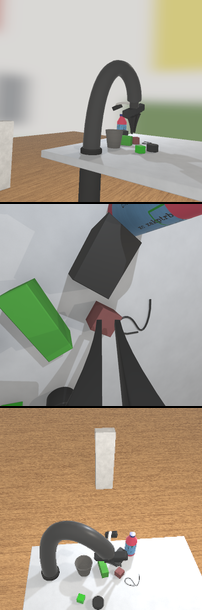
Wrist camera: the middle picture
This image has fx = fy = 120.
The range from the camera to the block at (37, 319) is 13 cm.
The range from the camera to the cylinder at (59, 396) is 22 cm.
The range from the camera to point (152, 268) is 21 cm.
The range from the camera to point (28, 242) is 15 cm.
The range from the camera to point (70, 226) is 16 cm.
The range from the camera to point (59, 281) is 17 cm.
